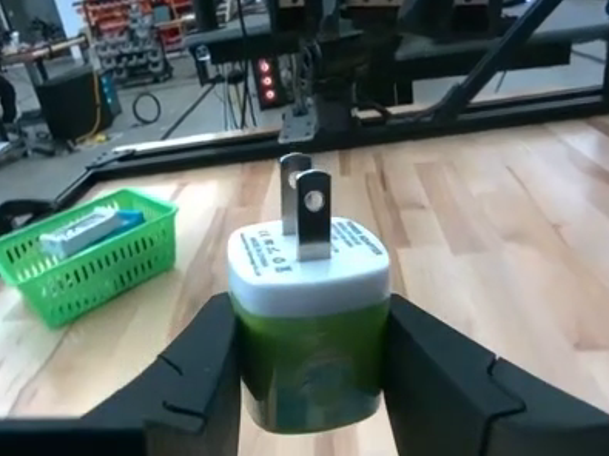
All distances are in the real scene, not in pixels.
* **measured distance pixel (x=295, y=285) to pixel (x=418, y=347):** 2 cm
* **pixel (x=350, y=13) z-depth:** 43 cm
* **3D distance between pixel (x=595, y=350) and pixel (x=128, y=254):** 35 cm
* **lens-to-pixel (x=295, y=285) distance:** 8 cm
